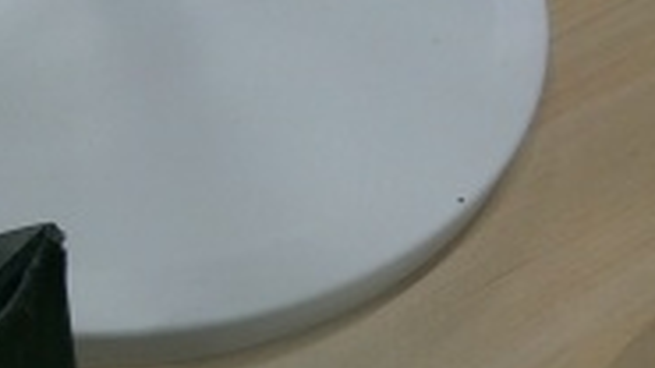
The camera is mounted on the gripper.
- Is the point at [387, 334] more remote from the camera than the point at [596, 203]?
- nope
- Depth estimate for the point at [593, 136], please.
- 18.8 cm
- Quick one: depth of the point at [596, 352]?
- 15.3 cm
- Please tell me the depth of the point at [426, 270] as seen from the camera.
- 15.5 cm
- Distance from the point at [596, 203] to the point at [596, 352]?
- 3.8 cm
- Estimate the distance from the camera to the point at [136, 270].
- 12.8 cm
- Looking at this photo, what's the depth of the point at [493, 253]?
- 16.1 cm
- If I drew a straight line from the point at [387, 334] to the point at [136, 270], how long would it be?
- 4.8 cm
